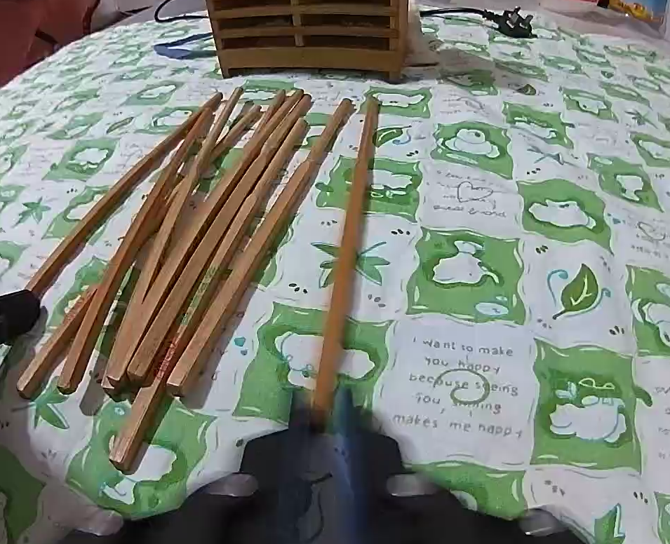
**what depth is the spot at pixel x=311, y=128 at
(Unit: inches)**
9.4

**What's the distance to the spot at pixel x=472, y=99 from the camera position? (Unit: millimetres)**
256

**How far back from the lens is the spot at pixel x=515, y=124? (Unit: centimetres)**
23.3

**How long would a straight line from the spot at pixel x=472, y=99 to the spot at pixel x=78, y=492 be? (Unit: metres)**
0.290

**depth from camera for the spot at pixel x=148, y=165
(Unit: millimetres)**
220

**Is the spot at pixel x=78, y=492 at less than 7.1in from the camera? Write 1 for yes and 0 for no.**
1

